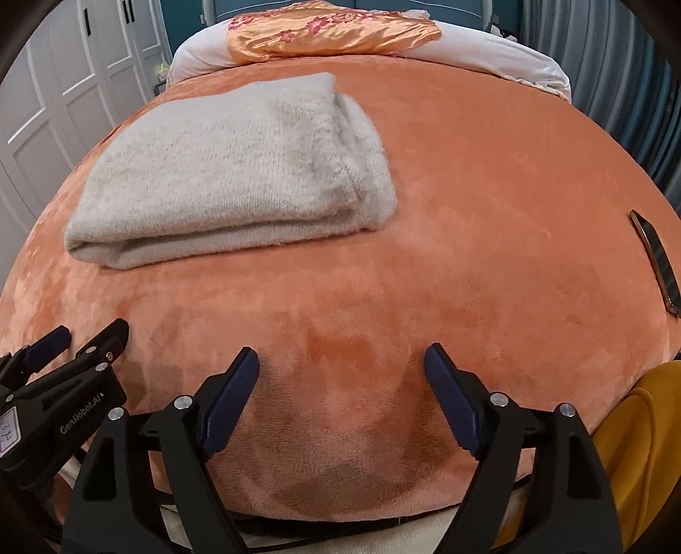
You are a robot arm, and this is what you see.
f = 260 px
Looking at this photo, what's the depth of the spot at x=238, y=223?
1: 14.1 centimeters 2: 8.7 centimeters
1
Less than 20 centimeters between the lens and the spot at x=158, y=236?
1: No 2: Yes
2
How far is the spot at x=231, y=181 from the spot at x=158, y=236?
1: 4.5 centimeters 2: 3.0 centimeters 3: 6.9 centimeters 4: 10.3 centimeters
3
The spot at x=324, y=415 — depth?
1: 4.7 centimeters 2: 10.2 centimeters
2
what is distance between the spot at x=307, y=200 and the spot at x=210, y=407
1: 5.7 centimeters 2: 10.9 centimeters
2
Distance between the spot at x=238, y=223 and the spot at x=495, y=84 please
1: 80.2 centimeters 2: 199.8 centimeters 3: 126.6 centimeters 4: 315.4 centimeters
1
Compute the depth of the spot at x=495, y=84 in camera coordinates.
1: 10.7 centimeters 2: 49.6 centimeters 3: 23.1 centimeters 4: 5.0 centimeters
2
